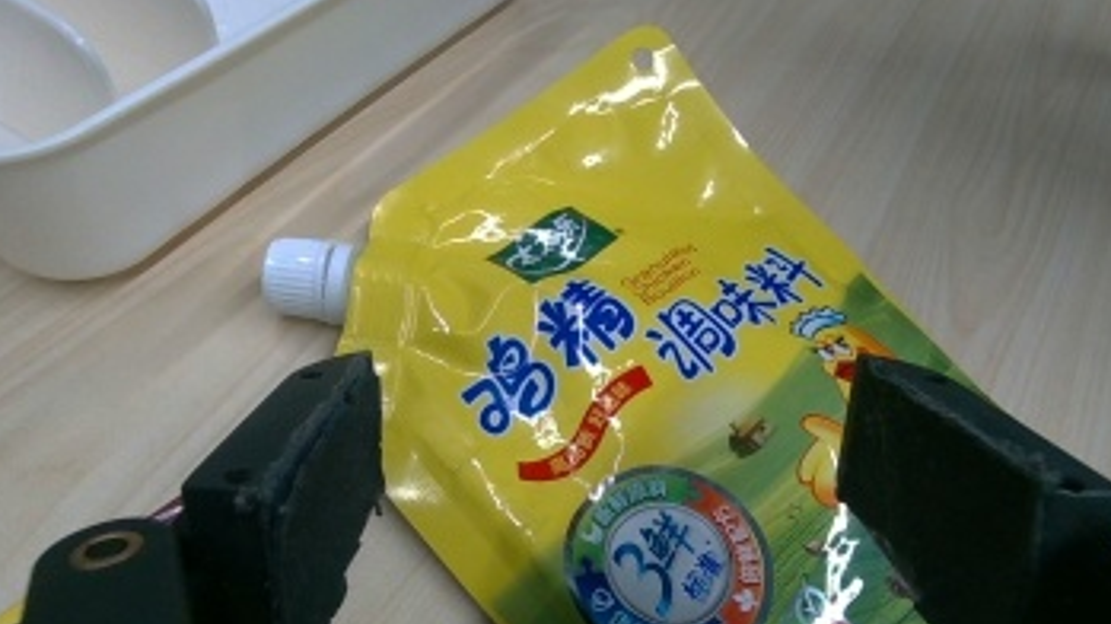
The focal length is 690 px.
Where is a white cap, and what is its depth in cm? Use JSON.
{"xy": [310, 265], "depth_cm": 17.0}
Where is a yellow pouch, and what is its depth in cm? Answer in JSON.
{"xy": [619, 313], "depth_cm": 17.3}
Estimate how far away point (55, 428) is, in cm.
15.8
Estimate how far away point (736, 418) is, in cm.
16.1
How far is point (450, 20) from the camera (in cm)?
23.3
